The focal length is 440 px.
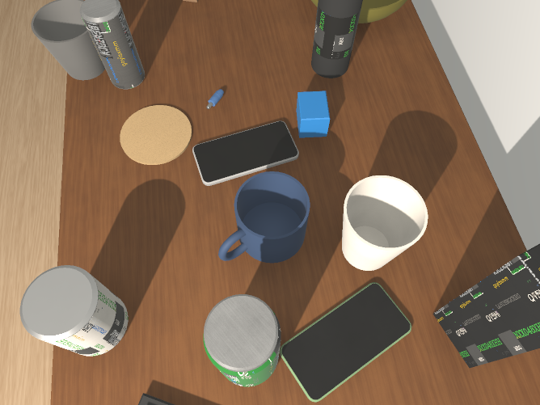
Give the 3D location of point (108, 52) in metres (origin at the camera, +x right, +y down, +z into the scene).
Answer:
(-0.224, -0.208, 0.611)

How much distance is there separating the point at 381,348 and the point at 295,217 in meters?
0.191

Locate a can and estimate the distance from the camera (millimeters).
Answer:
[73, 311], 418 millimeters

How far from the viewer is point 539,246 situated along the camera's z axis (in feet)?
1.141

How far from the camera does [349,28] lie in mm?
610

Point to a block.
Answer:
(312, 114)

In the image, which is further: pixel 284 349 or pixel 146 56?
pixel 146 56

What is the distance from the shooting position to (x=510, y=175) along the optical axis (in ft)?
2.327

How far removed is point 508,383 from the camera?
49.1 centimetres

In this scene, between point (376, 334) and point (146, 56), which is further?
point (146, 56)

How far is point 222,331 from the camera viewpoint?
37.7 cm

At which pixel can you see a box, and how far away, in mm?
[537, 299], 344 mm

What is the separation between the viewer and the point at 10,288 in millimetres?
1352

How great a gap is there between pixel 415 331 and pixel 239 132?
35.5 cm

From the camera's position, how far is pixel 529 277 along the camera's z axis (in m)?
0.343

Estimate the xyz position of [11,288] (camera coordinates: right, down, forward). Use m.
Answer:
(-0.795, 0.264, 1.353)

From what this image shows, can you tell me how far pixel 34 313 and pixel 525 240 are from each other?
0.691 m

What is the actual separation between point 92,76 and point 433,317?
602 mm

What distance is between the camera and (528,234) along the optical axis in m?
0.688

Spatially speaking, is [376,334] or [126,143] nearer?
[376,334]
